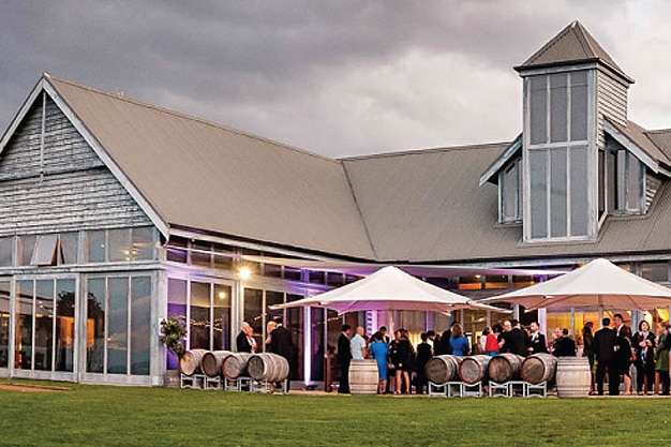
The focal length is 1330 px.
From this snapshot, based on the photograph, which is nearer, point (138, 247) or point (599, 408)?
point (599, 408)

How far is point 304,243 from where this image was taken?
3203cm

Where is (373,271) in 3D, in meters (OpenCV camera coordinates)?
(0.93, 1.18, 32.44)

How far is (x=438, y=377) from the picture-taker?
24.7 m

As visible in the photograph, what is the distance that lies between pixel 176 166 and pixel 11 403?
1052cm

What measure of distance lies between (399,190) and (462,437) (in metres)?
21.4

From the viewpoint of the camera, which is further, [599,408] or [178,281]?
[178,281]

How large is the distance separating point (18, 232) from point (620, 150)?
14.9m

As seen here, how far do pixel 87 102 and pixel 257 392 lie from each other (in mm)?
8612

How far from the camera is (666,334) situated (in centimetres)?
2602

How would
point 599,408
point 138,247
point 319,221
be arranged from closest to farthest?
point 599,408 → point 138,247 → point 319,221

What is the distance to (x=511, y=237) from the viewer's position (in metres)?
33.8

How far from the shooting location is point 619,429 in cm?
1727

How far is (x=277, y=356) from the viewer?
2652 centimetres

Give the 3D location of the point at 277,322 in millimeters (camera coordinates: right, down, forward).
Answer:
(-1375, 2322, 31266)

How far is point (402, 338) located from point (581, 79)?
30.9ft

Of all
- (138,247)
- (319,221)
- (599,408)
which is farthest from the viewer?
(319,221)

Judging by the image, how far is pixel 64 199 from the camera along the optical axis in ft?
98.9

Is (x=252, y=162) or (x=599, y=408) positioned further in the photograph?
(x=252, y=162)

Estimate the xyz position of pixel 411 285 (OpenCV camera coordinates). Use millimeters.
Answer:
(1488, 1224, 26156)

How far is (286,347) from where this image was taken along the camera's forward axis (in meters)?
27.5

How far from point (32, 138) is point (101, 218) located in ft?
10.2

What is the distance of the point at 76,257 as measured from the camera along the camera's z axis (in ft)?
97.7
